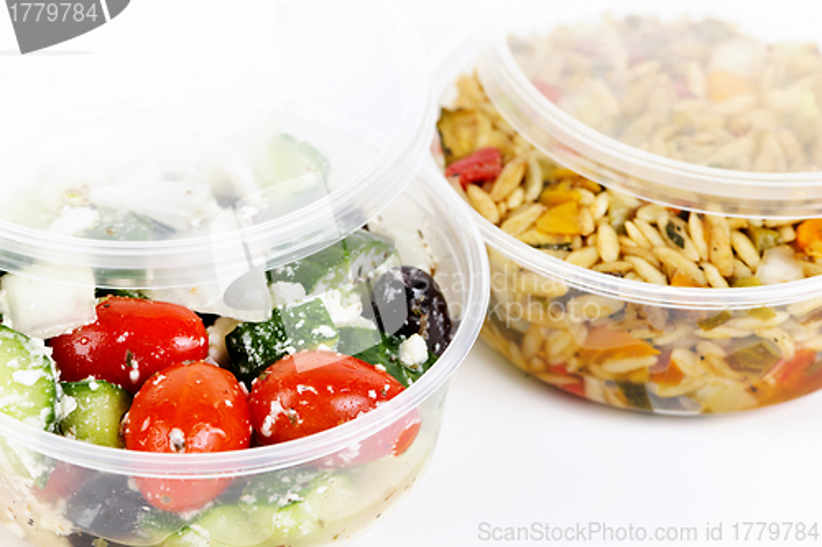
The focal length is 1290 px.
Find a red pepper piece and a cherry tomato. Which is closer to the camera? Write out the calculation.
Red pepper piece: at (477, 166), depth ~ 31.0 cm
Cherry tomato: at (130, 342), depth ~ 25.1 cm
Compare the depths: 25.1 < 31.0
Closer: cherry tomato
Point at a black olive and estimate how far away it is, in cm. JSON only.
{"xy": [410, 306], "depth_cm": 26.9}
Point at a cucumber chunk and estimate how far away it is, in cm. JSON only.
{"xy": [337, 263], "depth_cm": 26.1}
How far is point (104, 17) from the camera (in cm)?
28.4
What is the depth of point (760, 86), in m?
0.32
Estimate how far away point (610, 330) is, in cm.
28.4
